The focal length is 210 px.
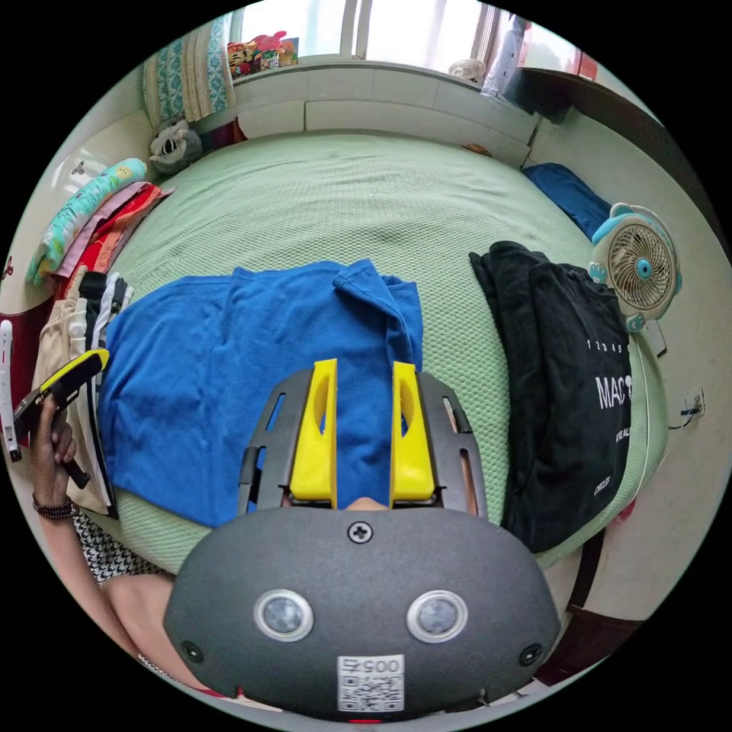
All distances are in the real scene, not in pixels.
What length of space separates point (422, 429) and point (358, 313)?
158 mm

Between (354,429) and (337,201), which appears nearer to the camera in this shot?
(354,429)

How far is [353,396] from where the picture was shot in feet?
0.621

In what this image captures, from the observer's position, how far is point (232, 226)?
0.266 metres

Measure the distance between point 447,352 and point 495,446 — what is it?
0.350 feet

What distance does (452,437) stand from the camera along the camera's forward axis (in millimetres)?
74

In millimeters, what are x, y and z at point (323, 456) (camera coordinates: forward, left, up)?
(69, 16, -29)

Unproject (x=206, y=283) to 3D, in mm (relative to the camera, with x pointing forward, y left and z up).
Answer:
(221, 217, 117)

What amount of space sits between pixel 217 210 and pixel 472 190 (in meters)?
0.588

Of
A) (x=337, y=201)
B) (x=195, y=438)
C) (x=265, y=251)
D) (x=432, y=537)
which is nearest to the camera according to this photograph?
(x=432, y=537)

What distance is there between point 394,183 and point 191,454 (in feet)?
1.909

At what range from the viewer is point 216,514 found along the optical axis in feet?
0.469

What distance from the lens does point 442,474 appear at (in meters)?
0.063

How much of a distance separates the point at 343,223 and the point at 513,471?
37.1 centimetres

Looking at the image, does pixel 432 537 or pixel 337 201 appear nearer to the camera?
pixel 432 537

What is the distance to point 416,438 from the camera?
75 millimetres

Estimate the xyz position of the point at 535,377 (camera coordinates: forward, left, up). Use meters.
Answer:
(0.163, -0.154, -0.006)

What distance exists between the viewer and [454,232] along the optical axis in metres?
0.282

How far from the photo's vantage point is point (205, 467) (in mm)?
158

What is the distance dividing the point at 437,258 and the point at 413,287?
0.079 metres

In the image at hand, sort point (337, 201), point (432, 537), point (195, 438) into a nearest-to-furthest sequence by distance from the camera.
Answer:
point (432, 537) < point (195, 438) < point (337, 201)

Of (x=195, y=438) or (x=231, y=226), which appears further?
(x=231, y=226)

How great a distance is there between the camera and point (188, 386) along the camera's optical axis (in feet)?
0.592
